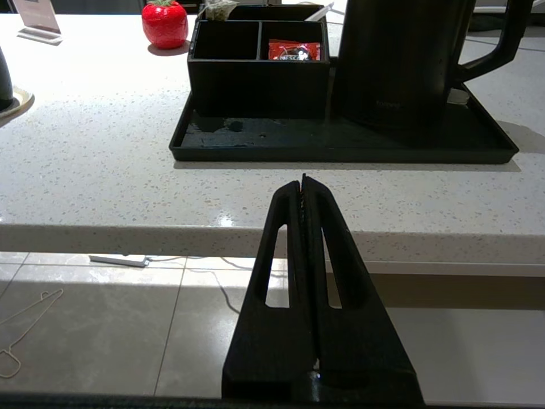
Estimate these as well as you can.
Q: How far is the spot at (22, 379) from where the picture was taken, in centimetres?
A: 113.3 centimeters
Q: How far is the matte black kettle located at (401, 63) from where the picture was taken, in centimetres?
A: 37.2 centimeters
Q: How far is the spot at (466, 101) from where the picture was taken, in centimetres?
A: 44.5 centimeters
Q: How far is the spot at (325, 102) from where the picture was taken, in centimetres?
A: 43.8 centimeters
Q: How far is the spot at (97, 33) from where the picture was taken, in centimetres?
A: 61.6 centimeters
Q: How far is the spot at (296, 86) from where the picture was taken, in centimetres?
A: 42.4 centimeters
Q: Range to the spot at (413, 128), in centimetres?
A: 41.6 centimeters
